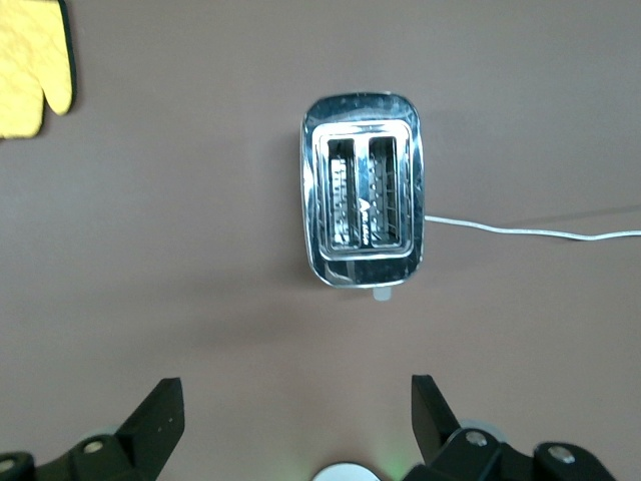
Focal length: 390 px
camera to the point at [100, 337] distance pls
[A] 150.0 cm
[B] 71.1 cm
B

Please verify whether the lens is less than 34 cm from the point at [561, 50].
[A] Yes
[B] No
B

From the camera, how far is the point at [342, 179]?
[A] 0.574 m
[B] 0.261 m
A

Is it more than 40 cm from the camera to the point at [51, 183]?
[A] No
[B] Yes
B

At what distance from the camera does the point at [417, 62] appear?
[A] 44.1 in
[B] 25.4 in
B

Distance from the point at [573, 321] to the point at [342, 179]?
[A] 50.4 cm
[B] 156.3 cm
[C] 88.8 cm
A

